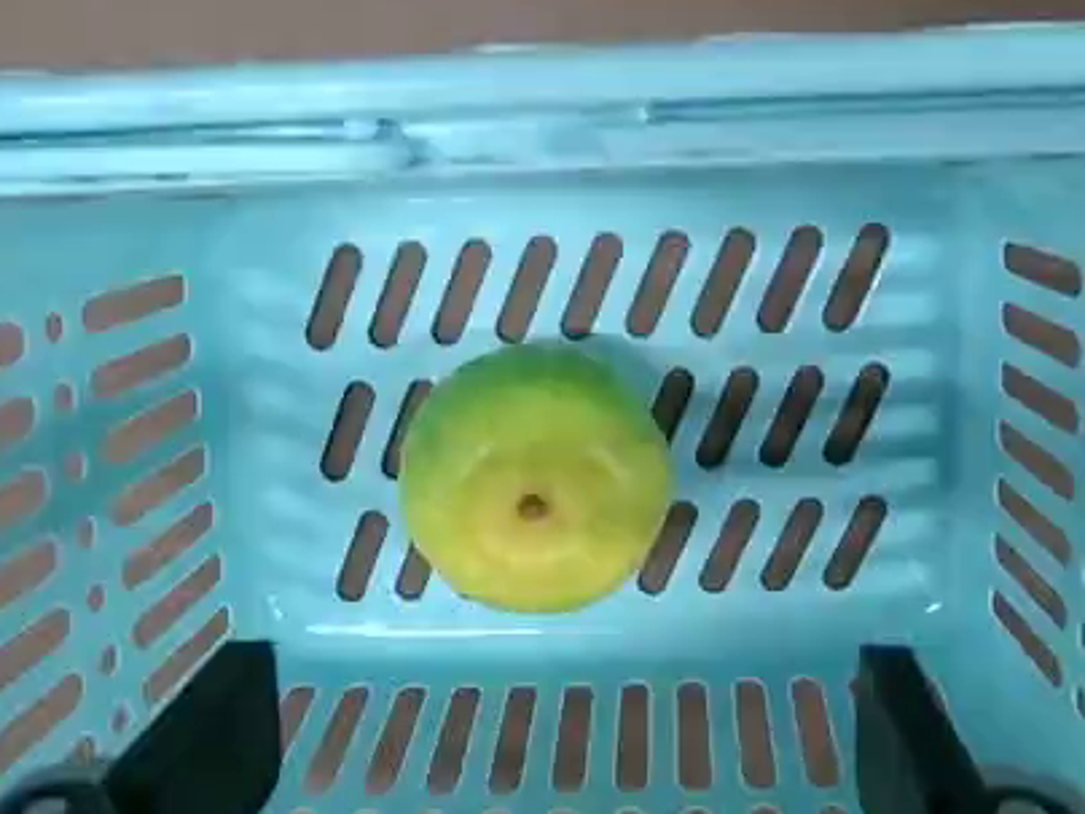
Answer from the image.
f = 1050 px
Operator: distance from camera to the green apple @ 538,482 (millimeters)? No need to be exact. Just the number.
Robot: 294
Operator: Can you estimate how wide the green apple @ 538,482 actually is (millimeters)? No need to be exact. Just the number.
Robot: 79
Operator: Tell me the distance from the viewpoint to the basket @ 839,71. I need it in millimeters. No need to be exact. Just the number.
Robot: 157
